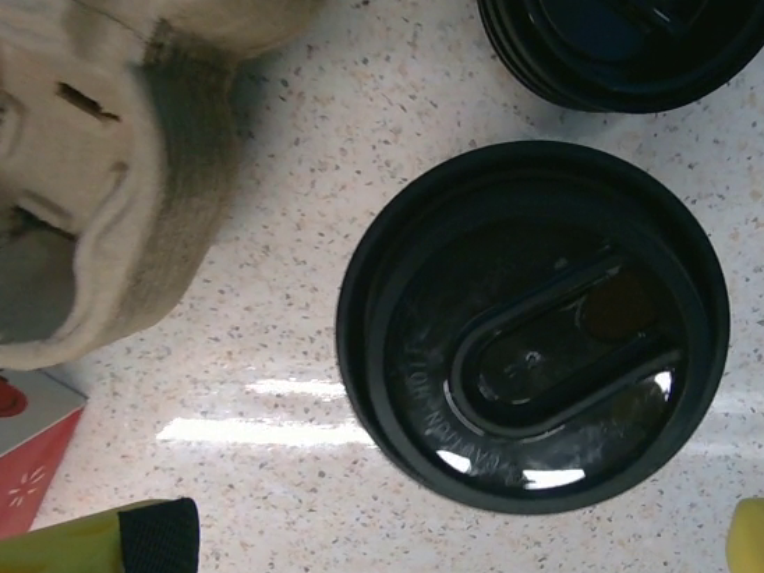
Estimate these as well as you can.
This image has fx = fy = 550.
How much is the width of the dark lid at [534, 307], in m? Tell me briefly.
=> The dark lid at [534, 307] measures 0.08 meters across.
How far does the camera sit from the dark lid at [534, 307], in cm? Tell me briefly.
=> The estimated depth of the dark lid at [534, 307] from the camera is 11 centimeters.
